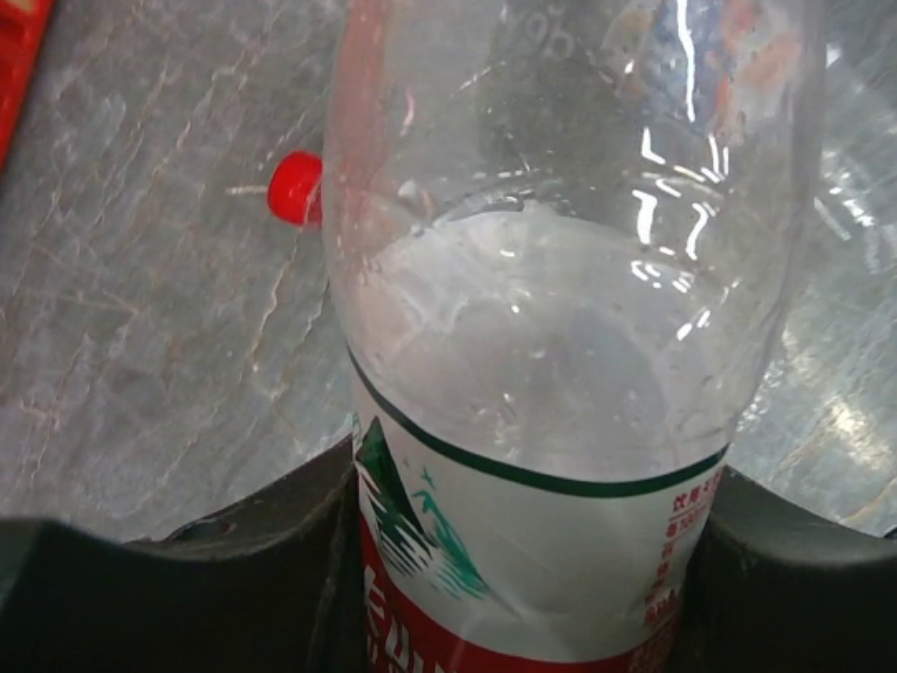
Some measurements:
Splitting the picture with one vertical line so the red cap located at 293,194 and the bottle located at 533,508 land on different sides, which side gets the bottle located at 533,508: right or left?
right
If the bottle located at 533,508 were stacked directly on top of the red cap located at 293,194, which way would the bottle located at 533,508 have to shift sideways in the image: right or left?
left
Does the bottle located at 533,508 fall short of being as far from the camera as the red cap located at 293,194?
yes
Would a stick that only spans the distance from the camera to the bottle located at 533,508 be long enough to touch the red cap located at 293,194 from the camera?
no
